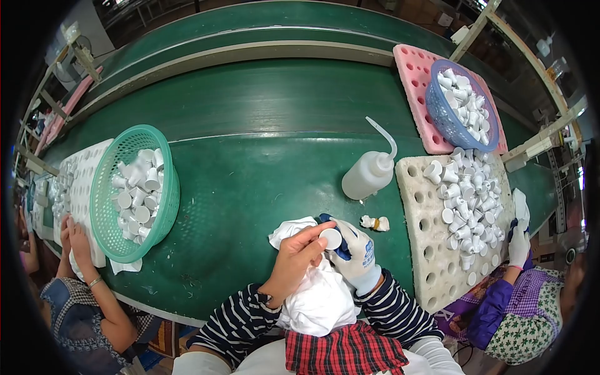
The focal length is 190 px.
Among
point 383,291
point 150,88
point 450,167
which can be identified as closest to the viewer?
point 383,291

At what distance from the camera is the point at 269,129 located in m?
0.404

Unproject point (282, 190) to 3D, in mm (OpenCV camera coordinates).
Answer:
(-47, 6, 367)

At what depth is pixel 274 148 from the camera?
38.8cm

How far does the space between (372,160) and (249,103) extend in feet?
1.081

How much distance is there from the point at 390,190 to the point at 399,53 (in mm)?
429

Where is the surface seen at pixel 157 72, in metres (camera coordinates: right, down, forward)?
(-0.480, -0.370, 0.392)

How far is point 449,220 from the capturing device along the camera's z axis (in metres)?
0.331

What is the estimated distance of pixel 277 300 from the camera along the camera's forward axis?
258 millimetres

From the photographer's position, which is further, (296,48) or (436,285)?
(296,48)

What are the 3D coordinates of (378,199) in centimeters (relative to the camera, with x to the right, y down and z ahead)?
(14.8, 2.5, 37.9)

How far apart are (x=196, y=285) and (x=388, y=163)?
40.8cm

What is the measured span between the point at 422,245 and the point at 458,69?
52.7cm

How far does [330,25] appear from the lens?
573 mm

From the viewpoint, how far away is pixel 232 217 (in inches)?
13.48

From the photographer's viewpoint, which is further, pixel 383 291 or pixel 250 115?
pixel 250 115

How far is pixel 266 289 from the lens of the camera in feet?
0.850

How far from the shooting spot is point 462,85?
1.076 feet

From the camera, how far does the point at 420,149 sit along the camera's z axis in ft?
1.374

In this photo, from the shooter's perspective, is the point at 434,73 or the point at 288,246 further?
the point at 434,73

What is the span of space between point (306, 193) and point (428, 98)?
1.323ft

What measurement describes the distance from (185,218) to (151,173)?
117mm

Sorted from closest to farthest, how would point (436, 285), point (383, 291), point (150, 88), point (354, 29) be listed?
1. point (383, 291)
2. point (436, 285)
3. point (150, 88)
4. point (354, 29)
